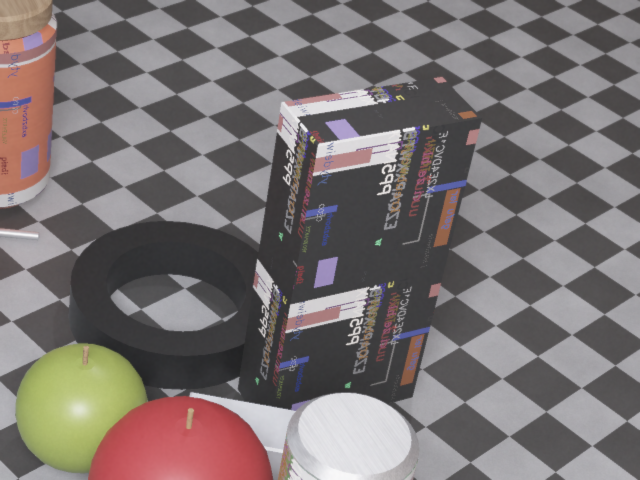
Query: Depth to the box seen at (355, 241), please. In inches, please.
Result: The camera is separated from the box seen at (355, 241) by 28.2 inches.
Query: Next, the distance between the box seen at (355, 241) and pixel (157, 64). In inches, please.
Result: distance from the box seen at (355, 241) to pixel (157, 64) is roughly 14.7 inches
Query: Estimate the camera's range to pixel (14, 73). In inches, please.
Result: Pixel (14, 73) appears at a camera distance of 32.8 inches.
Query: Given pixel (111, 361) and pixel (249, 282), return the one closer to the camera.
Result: Between pixel (111, 361) and pixel (249, 282), the lens is nearest to pixel (111, 361).
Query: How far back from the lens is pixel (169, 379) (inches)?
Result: The camera is separated from pixel (169, 379) by 31.1 inches.
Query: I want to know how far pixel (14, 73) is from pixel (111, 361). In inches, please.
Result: From pixel (14, 73) to pixel (111, 361) it is 7.8 inches.
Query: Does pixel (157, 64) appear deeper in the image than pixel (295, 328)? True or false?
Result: true
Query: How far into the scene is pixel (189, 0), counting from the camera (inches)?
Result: The distance from the camera to pixel (189, 0) is 44.2 inches.
